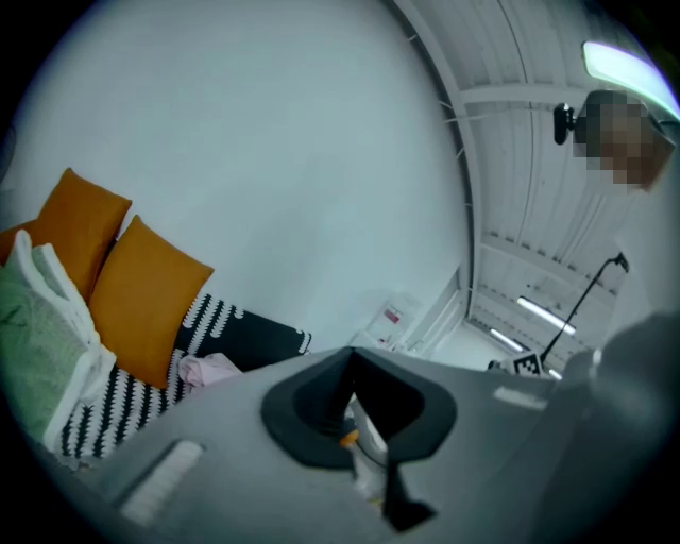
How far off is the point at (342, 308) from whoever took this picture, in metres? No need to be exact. 1.23 metres
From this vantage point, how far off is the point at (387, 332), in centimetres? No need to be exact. 132 centimetres
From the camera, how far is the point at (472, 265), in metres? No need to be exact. 3.04 metres
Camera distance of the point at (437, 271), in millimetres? 1983 millimetres
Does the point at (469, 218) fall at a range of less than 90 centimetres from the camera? Nope
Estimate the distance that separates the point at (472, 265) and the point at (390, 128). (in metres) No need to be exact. 3.44 metres
